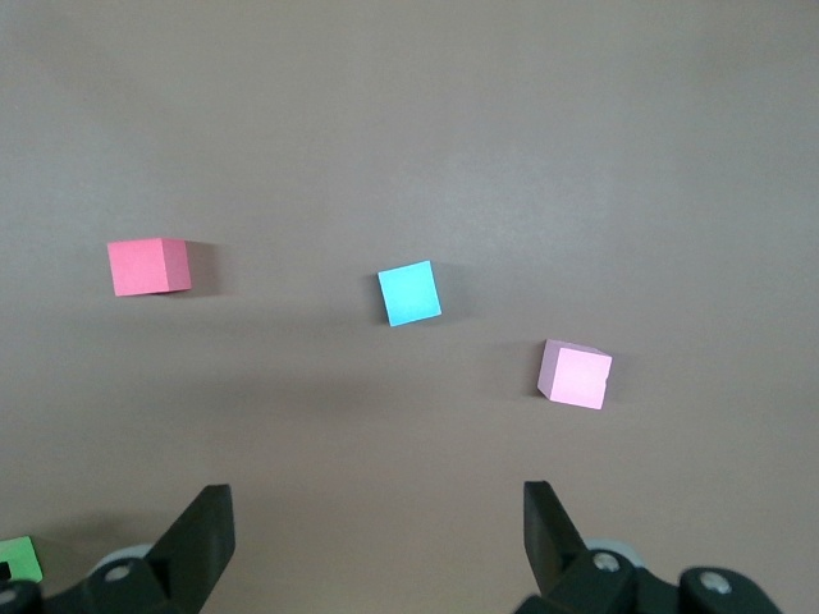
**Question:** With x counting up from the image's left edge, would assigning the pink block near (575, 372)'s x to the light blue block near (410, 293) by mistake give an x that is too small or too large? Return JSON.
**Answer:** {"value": "too large"}

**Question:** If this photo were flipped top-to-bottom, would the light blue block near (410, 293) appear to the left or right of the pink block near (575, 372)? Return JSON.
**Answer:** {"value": "left"}

